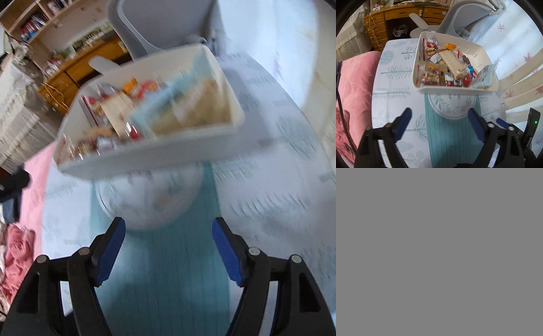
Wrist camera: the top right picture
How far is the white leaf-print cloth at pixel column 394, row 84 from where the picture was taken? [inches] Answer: About 10.1 in.
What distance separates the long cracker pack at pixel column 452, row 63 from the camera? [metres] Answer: About 0.268 m.
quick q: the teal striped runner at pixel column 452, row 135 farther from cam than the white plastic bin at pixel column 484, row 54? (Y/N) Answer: N.
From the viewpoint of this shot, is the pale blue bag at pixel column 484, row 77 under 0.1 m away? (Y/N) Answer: N.
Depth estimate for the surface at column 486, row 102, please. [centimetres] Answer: Estimated at 32.2 cm.
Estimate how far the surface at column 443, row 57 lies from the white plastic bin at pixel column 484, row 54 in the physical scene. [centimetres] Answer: Looks like 22.7 cm.
